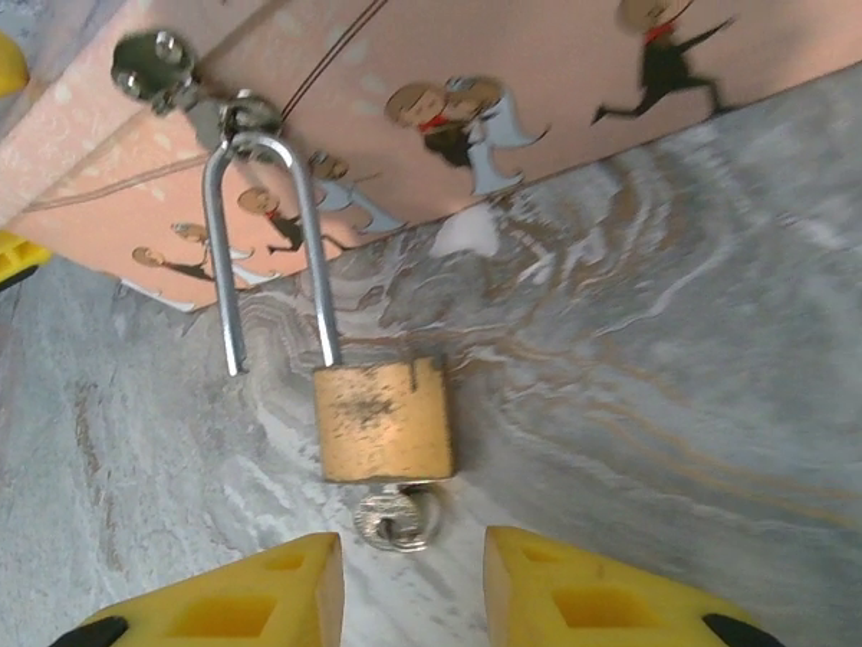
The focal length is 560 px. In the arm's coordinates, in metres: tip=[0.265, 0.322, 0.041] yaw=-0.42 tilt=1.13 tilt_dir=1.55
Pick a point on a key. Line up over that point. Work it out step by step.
Key: at (390, 521)
Where the gripper would land: (490, 574)
Gap right in the image: about -0.024 m
Gap up in the image: about 0.014 m
Image right, in the arm's axes = (cos(yaw), sin(yaw)) = (cos(-0.42), sin(-0.42)) = (0.913, -0.408)
Image up, in the arm's axes = (-sin(yaw), cos(yaw)) = (0.408, 0.913)
Move = gap right * image right + gap up * image up = -0.024 * (0.913, -0.408) + 0.014 * (0.408, 0.913) = (-0.016, 0.023) m
Target = tip + move = (0.265, 0.322) + (-0.016, 0.023) = (0.249, 0.345) m
Distance to move = sqrt((-0.016)^2 + 0.023^2) = 0.028 m
Lined up before moving (within 0.02 m)? 0.028 >= 0.02, so no
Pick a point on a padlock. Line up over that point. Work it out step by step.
Padlock: at (382, 417)
Where the gripper would land: (490, 574)
Gap right in the image: about -0.011 m
Gap up in the image: about 0.029 m
Image right, in the arm's axes = (cos(yaw), sin(yaw)) = (cos(-0.42), sin(-0.42)) = (0.913, -0.408)
Image up, in the arm's axes = (-sin(yaw), cos(yaw)) = (0.408, 0.913)
Move = gap right * image right + gap up * image up = -0.011 * (0.913, -0.408) + 0.029 * (0.408, 0.913) = (0.002, 0.031) m
Target = tip + move = (0.265, 0.322) + (0.002, 0.031) = (0.267, 0.353) m
Distance to move = sqrt(0.002^2 + 0.031^2) = 0.031 m
Lined up before moving (within 0.02 m)? 0.031 >= 0.02, so no
